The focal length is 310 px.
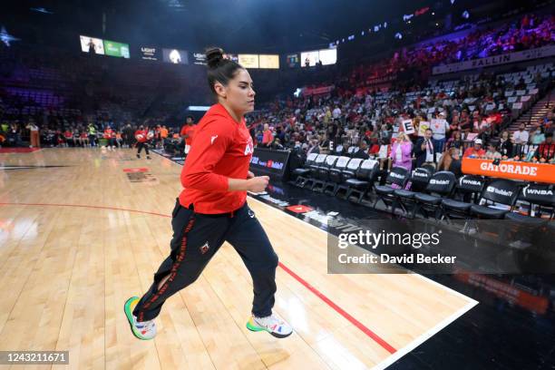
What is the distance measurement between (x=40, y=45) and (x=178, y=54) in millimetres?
9404

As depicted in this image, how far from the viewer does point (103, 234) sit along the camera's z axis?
4.12m

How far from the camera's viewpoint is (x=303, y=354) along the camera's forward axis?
1946 millimetres

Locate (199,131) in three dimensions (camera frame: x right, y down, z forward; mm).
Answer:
(-378, -263, 1486)

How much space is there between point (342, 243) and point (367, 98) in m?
16.0

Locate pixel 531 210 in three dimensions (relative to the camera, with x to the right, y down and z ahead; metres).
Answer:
(3.71, 0.38, 4.45)

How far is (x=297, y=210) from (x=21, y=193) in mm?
5796

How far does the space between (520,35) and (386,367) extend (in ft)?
65.7

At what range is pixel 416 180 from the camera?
5125mm

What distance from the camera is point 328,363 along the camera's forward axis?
187cm

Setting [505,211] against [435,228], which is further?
[435,228]

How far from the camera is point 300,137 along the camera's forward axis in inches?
496

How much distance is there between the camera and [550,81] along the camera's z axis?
38.6ft

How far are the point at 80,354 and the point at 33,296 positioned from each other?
3.38 ft

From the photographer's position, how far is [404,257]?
135 inches

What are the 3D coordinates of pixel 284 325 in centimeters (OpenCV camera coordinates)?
(5, 93, 204)

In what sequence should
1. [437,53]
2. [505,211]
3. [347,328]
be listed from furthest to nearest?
1. [437,53]
2. [505,211]
3. [347,328]

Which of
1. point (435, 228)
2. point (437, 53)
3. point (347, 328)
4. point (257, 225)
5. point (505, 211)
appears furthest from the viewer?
point (437, 53)

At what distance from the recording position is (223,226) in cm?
166

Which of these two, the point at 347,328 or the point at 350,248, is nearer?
the point at 347,328

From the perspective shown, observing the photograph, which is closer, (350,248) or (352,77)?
(350,248)

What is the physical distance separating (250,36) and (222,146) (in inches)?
1139

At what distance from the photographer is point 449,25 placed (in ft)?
71.1
